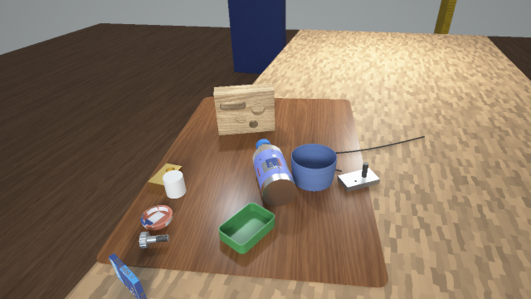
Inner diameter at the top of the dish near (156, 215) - 4 centimeters
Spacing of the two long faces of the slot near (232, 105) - 2 centimeters
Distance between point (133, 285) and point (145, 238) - 9 centimeters
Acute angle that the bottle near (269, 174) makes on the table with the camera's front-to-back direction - 10 deg
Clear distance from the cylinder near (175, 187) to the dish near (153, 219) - 3 centimeters
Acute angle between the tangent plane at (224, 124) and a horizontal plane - 90 deg
